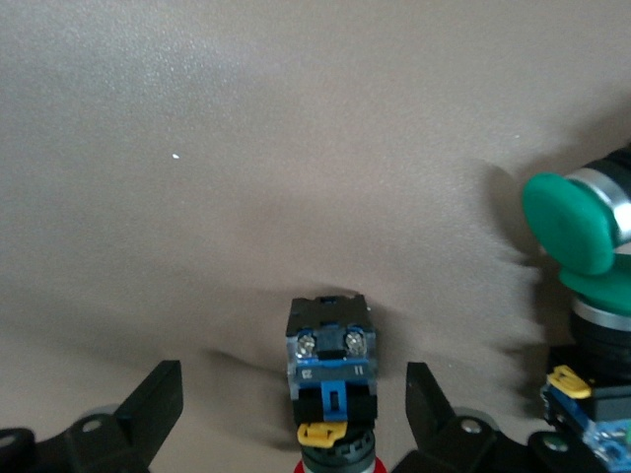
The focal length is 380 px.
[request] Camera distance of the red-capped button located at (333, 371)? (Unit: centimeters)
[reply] 12 cm.
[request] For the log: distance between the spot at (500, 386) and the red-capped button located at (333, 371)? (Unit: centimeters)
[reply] 9 cm.
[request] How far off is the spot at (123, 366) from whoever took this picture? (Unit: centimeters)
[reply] 16 cm.
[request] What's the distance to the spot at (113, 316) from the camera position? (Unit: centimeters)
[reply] 16 cm.
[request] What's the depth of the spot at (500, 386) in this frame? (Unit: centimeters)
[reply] 16 cm.
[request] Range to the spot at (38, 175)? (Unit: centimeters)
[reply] 15 cm.
